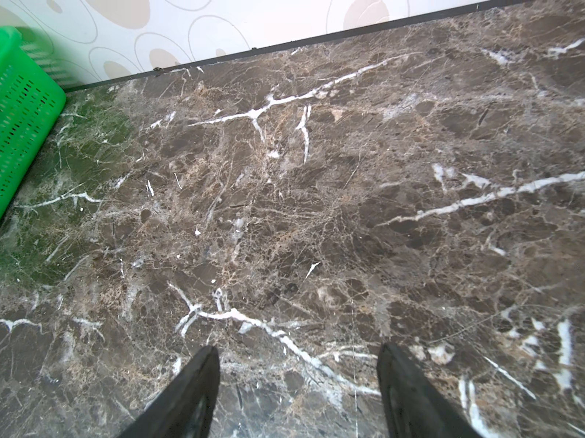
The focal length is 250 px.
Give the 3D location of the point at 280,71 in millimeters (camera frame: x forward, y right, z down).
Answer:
(311, -14, -175)

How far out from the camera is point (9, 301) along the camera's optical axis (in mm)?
336

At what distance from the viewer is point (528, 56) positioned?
0.706 feet

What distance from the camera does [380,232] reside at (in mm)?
209

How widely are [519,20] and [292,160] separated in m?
0.253

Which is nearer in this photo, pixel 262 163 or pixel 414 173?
pixel 414 173

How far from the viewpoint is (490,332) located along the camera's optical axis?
0.164 m

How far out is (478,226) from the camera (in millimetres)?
186

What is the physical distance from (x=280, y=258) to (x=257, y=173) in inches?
3.73

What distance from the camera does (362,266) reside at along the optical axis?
0.205 metres

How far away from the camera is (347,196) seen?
0.753 feet

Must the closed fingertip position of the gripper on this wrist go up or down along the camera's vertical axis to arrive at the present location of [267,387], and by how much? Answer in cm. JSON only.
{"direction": "down", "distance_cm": 7.7}

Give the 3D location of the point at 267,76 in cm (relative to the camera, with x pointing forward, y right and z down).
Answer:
(31.7, -3.2, -17.2)

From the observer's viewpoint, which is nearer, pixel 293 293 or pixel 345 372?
pixel 345 372

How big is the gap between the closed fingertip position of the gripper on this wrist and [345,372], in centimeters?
11.5

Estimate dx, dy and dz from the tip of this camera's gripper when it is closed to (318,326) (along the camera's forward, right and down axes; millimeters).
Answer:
(108, 20, 33)

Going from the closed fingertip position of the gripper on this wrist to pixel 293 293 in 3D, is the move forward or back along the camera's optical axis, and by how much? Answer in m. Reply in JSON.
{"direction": "forward", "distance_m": 0.123}

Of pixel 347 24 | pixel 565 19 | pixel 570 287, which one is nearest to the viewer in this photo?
pixel 570 287

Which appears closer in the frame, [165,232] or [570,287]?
[570,287]

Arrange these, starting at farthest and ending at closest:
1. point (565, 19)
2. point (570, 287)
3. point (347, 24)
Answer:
point (347, 24), point (565, 19), point (570, 287)

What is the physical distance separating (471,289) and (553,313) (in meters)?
0.046

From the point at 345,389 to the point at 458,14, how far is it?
0.360 m

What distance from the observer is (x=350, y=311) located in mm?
198

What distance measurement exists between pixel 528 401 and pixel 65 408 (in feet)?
1.306

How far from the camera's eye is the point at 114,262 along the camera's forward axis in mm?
298

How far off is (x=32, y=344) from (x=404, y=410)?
417 millimetres

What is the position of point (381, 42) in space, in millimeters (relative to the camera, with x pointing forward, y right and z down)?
(274, 102, -187)
